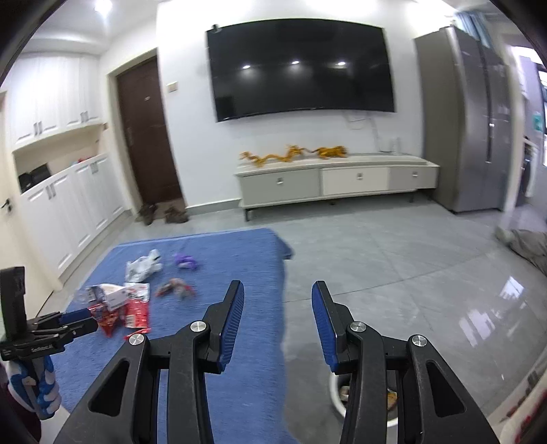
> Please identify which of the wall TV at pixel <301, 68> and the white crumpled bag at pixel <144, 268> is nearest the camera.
the white crumpled bag
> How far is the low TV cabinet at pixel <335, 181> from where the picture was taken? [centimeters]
156.9cm
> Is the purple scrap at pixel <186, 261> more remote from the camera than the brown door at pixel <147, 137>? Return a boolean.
false
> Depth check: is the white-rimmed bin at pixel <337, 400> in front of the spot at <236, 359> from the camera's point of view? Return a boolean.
false
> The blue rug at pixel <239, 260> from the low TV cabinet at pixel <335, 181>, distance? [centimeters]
129.3cm
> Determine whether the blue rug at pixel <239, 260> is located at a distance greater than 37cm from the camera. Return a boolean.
true
